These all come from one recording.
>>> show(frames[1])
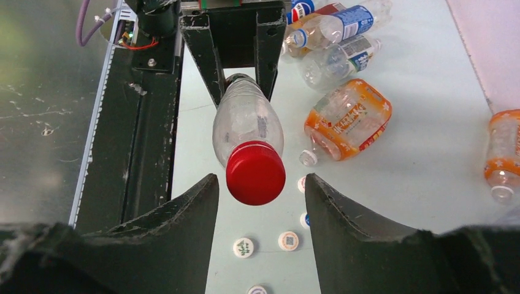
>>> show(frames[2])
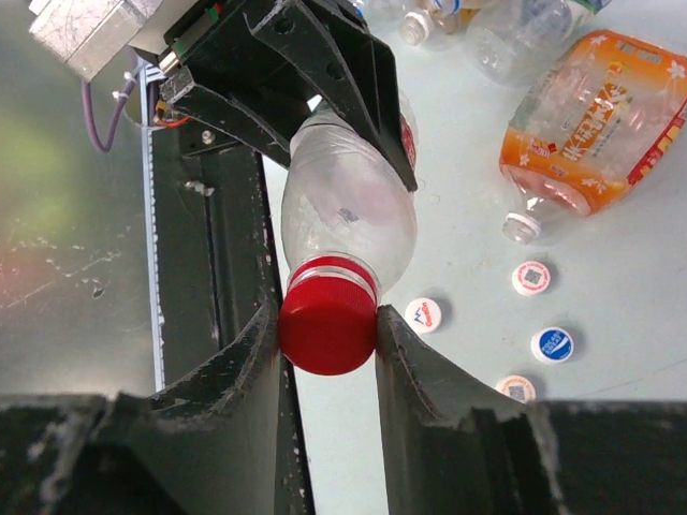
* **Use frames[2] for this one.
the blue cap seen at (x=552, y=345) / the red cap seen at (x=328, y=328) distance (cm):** 30.3
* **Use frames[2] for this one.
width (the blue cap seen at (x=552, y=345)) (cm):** 3.3
